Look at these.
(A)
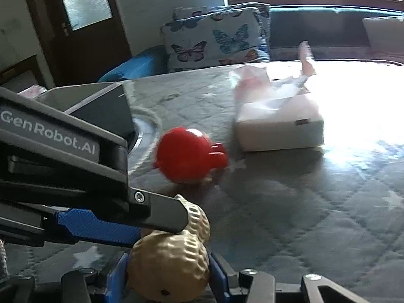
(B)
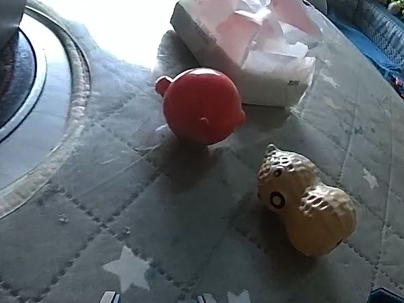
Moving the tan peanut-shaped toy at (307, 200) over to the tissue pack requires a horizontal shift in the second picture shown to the left.
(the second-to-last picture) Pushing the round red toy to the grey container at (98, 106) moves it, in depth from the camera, farther
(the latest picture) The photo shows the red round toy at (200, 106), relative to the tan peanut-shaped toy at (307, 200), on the left.
